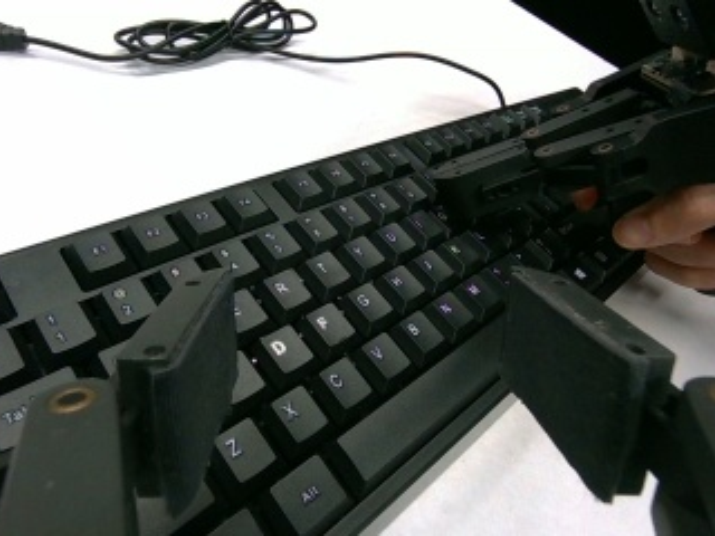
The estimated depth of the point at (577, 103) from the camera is 226 mm.
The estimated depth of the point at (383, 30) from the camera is 394 mm.
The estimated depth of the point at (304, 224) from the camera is 190 mm.
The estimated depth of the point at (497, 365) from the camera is 181 mm.
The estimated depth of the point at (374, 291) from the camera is 180 mm.
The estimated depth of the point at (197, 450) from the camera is 77 mm.
